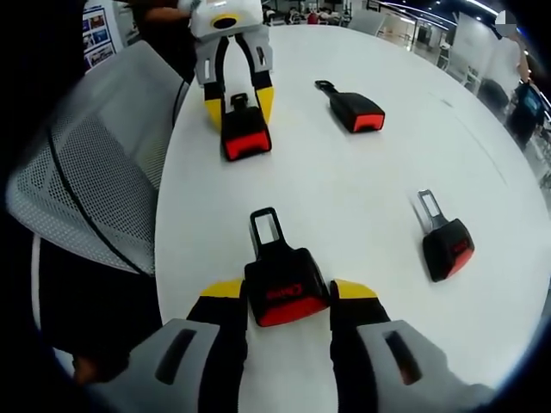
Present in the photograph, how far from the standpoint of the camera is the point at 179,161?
0.676 ft

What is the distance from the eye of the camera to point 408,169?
171 millimetres

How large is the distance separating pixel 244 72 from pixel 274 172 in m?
0.343

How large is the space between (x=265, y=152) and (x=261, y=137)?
2.1 centimetres

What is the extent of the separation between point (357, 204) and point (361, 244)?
38 millimetres

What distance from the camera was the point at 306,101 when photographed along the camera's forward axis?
0.249 m

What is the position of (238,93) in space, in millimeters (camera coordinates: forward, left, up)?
(287, 79, 203)

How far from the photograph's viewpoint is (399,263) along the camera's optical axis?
12.4cm

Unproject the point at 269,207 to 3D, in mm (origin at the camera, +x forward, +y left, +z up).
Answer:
(159, 11, -4)

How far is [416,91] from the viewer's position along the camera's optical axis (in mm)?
293

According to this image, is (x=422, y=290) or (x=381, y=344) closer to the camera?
(x=381, y=344)

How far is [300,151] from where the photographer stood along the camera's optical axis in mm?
193

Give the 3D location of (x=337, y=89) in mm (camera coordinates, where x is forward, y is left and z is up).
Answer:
(273, -100, 207)

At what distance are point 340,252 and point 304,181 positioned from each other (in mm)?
74

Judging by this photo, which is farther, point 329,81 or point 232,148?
point 329,81

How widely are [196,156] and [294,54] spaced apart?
469 millimetres

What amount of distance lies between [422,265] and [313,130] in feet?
0.628

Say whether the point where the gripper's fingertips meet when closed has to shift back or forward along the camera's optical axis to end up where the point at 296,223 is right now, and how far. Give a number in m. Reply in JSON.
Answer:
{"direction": "forward", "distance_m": 0.026}

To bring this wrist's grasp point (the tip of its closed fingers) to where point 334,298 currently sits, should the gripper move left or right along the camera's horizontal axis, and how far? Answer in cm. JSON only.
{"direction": "right", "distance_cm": 2.7}

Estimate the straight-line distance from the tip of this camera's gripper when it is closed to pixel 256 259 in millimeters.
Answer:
32

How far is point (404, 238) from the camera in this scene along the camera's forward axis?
0.134m

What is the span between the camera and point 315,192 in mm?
165

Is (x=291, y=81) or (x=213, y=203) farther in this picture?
(x=291, y=81)

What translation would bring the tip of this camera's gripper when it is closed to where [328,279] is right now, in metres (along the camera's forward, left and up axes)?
(0.000, -0.031, 0.005)

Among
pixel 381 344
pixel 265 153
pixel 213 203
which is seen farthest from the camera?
pixel 265 153

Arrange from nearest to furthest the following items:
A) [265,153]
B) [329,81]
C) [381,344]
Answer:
[381,344], [265,153], [329,81]

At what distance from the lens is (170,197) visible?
0.582 ft
